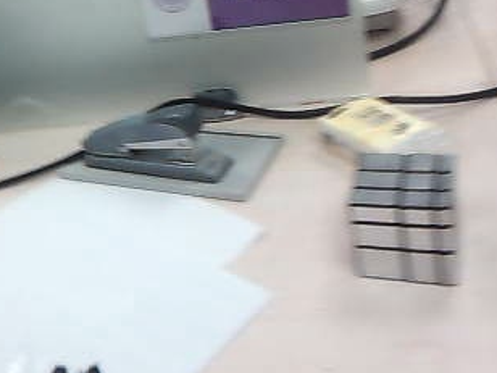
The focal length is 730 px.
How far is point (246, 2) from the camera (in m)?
0.637
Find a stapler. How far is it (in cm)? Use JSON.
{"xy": [154, 142], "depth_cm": 61.0}
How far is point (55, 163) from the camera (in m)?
0.672
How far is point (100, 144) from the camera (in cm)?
64.2
